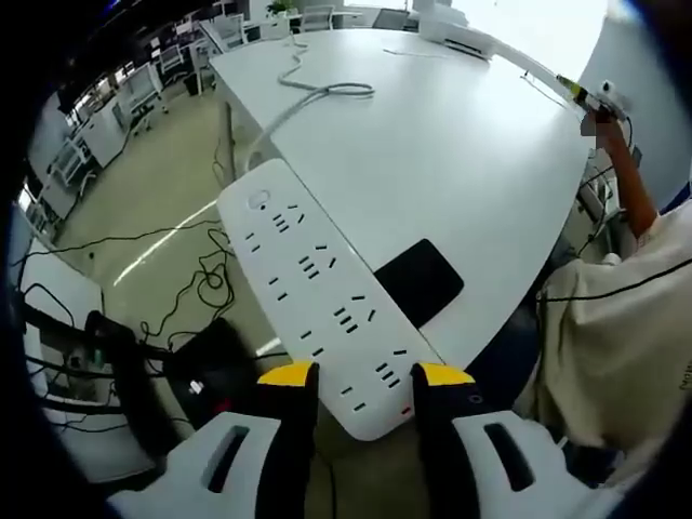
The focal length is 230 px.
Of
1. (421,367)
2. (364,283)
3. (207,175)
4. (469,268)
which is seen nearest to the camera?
(421,367)

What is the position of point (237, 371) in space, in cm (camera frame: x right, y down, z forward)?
(-47.3, 42.7, 70.0)

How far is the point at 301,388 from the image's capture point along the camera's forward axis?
7.9 cm

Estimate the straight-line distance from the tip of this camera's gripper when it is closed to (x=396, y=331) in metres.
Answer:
0.026

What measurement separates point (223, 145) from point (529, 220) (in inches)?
41.82

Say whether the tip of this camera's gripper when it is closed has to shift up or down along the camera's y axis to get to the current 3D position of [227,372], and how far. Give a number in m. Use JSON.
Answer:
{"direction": "down", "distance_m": 0.385}

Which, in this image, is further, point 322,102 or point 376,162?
point 322,102

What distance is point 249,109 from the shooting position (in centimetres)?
25.1

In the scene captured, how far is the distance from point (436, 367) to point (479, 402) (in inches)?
1.29

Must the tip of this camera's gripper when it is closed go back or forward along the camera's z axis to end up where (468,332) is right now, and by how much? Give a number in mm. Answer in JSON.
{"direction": "forward", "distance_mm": 23}

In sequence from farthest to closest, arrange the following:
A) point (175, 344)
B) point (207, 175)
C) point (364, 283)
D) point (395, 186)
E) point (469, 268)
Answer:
point (207, 175) > point (175, 344) > point (395, 186) > point (469, 268) > point (364, 283)

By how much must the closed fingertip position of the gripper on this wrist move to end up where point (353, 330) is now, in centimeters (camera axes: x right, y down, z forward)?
(-0.2, -0.8, 0.7)

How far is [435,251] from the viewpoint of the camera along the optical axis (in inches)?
6.77

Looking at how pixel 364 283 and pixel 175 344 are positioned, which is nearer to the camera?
pixel 364 283

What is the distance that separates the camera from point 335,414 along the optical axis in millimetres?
111

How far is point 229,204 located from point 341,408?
17.5cm

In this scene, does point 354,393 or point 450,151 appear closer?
point 354,393

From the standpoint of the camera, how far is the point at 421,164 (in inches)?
8.43

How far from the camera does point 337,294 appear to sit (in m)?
0.139

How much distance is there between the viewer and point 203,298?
2.770 ft

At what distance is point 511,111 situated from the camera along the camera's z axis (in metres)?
0.348

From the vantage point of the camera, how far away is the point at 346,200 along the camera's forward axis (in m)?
0.186

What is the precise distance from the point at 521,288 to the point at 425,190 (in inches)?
4.99

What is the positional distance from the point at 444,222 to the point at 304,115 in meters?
0.219

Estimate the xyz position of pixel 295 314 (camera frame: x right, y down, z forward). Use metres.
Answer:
(-0.040, 0.034, 0.135)

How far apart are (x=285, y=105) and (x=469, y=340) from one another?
0.350 m

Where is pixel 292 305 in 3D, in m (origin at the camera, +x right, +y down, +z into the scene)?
(-0.043, 0.029, 0.136)
